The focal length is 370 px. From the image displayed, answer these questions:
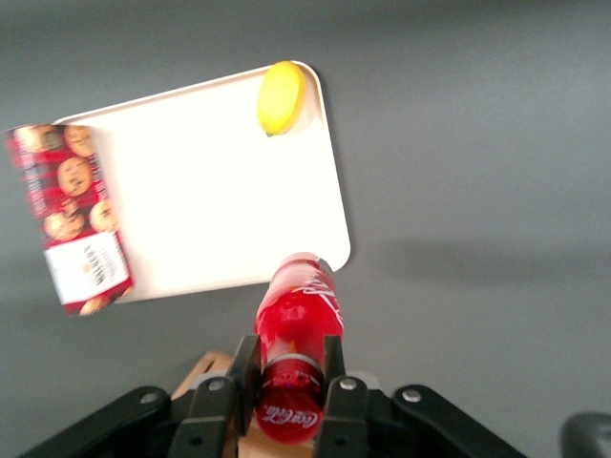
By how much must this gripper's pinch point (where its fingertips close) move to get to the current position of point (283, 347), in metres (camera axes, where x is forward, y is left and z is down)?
(0.000, 0.002, -0.003)

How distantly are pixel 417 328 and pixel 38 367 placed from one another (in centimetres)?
54.2

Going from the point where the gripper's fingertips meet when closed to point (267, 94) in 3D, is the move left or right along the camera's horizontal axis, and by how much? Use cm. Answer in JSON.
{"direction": "left", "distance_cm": 3.4}

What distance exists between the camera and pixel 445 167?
403 mm

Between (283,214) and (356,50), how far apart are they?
0.649ft

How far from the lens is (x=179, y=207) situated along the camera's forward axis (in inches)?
17.87

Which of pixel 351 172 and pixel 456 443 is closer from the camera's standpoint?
pixel 456 443

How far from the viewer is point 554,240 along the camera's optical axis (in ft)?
1.332

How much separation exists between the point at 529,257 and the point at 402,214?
15.1cm

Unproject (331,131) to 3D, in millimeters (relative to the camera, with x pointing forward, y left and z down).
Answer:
(411, -25, -110)

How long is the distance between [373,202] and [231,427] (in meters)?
0.345

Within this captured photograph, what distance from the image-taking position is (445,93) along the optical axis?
0.388m

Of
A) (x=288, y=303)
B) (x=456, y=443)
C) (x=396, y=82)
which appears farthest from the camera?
(x=396, y=82)

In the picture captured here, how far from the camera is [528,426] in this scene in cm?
46.0

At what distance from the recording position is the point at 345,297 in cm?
44.9

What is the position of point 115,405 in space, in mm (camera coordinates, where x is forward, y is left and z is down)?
(100, 53, 48)

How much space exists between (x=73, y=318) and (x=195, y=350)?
0.604ft

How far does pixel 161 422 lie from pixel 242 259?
0.362 meters

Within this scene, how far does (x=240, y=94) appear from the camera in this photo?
16.41 inches

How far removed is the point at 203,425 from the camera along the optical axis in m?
0.087

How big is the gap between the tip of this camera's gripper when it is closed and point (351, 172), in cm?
29.3

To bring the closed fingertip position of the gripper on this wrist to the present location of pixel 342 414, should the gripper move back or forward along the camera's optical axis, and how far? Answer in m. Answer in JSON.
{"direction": "back", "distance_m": 0.062}

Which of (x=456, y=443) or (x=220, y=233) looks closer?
(x=456, y=443)

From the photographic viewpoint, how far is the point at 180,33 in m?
0.418

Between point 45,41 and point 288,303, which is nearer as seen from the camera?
point 288,303

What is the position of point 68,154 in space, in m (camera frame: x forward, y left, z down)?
(0.418, 0.277, -0.087)

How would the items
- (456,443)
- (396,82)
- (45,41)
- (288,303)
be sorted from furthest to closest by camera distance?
1. (45,41)
2. (396,82)
3. (288,303)
4. (456,443)
